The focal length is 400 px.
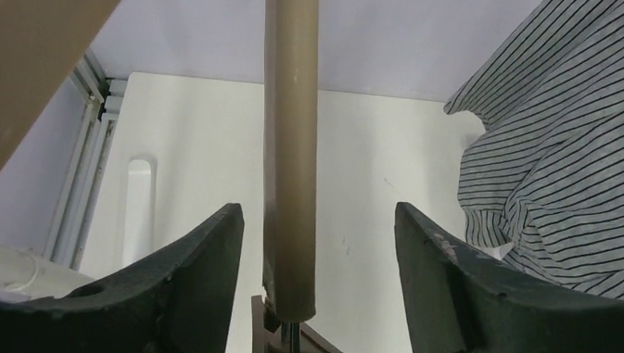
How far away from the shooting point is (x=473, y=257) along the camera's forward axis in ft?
0.305

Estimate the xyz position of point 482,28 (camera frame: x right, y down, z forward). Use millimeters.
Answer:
(222, -193, 505)

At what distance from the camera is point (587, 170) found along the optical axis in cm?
25.4

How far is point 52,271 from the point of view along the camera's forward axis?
0.272 m

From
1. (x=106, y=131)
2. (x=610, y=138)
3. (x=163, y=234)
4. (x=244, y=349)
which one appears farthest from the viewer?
(x=106, y=131)

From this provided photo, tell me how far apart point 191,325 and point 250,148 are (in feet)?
1.620

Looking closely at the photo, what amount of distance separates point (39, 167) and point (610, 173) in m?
0.595

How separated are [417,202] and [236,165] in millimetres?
266

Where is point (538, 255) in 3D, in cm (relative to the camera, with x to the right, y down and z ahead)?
(16.7, 5.8, 29.1)

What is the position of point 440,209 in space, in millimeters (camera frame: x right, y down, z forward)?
(189, 49, 583)

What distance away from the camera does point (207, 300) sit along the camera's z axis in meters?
0.109

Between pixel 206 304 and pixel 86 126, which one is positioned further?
pixel 86 126

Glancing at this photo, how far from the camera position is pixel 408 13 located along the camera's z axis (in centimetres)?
48.7

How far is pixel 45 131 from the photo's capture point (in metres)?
0.521

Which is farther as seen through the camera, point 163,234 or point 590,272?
point 163,234

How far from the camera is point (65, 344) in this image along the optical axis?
2.15 inches

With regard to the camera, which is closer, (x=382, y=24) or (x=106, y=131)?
(x=382, y=24)

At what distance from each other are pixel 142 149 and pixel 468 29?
0.469 metres

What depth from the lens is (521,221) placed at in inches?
12.08

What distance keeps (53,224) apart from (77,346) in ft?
1.904

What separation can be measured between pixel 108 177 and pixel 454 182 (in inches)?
19.33

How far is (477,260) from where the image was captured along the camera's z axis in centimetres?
9.0

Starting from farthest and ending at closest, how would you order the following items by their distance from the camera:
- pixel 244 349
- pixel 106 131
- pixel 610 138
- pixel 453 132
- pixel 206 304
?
pixel 453 132 > pixel 106 131 > pixel 244 349 > pixel 610 138 > pixel 206 304
